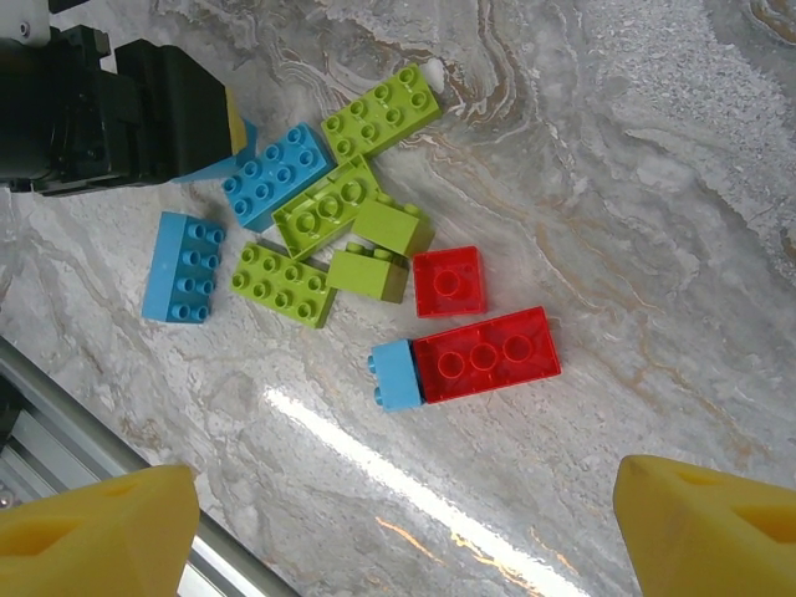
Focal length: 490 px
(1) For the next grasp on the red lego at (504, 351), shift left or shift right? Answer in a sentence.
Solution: The answer is right.
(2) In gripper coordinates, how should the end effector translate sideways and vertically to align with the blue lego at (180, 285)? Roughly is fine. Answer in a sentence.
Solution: You'd move 0.13 meters left and 0.04 meters down.
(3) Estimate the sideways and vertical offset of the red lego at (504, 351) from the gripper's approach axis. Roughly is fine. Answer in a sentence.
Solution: Move the gripper 0.05 meters right and 0.05 meters down.
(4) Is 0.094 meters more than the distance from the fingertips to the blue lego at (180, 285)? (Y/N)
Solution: N.
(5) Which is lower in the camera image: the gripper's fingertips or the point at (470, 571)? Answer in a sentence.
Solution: The point at (470, 571) is lower in the camera image.
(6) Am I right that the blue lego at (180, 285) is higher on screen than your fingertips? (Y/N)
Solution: Y.
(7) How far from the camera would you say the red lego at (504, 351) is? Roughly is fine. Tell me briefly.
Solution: Maybe 0.22 meters.
